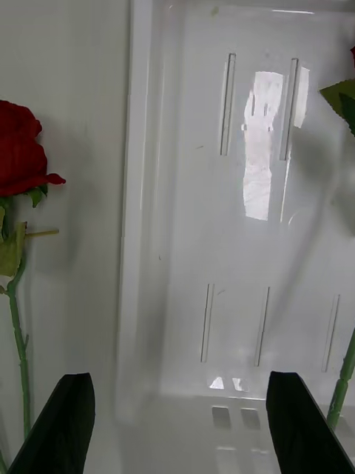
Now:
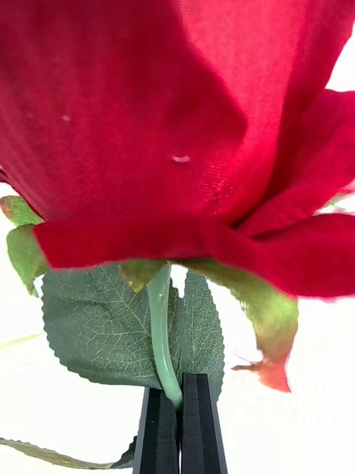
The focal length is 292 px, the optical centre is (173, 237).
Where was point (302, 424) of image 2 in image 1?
out of view
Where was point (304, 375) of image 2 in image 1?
out of view
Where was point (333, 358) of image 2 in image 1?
out of view
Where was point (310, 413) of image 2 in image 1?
out of view
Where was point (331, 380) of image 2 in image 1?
out of view
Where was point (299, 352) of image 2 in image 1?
out of view
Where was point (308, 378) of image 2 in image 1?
out of view
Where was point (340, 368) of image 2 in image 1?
out of view
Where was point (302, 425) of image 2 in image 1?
out of view
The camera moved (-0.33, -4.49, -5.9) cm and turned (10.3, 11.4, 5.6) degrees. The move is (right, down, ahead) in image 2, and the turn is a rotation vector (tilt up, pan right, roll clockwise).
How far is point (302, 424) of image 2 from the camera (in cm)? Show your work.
In image 1: out of view, so can't triangulate
Depth by eye ≈ 31.6 cm
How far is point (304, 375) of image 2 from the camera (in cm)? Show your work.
In image 1: out of view, so can't triangulate
Depth by eye ≈ 31.7 cm
